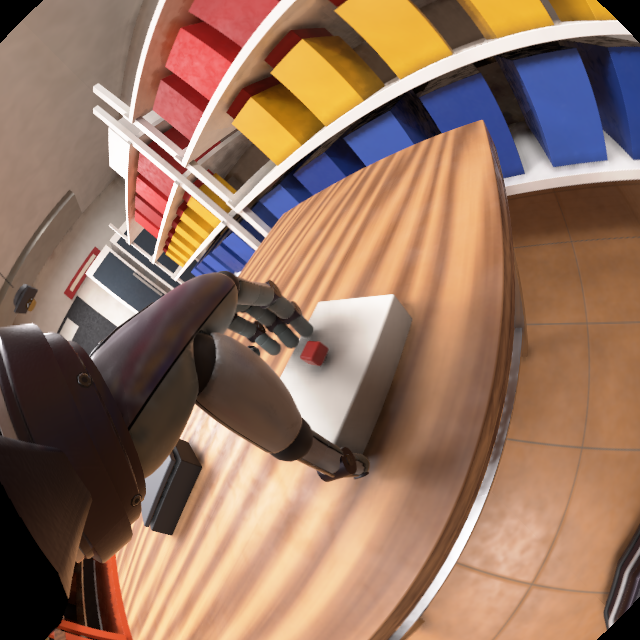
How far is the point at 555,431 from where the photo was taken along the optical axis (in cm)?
53.8

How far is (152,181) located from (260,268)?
4.925ft

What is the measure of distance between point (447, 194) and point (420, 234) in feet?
0.255

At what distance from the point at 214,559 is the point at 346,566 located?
0.174 m

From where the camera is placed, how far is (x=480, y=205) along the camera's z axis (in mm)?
214

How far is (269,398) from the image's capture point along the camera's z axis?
0.086 meters

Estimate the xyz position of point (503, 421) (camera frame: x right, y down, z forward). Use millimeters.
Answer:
(521, 288, 552)

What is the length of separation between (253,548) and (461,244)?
0.341 metres

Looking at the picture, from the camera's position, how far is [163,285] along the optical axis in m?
4.225

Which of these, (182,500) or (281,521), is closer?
(281,521)

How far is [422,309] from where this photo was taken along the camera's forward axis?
0.662ft

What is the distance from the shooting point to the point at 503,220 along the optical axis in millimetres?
195

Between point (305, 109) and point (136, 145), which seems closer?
point (305, 109)

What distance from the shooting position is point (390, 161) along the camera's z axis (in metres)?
0.467

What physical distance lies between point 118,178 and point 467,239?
267.24 inches

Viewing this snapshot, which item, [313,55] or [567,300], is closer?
[313,55]

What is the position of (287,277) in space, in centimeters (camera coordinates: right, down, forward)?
(-5.8, -7.6, 44.7)

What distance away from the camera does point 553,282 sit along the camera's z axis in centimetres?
79.4

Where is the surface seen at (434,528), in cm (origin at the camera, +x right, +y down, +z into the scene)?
(6.4, 11.7, 9.9)

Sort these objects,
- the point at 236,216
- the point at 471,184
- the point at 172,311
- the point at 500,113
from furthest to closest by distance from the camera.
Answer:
the point at 236,216
the point at 500,113
the point at 471,184
the point at 172,311

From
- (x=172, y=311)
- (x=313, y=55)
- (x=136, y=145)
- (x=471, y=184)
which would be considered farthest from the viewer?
(x=136, y=145)

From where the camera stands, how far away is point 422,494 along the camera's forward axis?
0.117m

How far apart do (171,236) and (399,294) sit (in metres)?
2.509
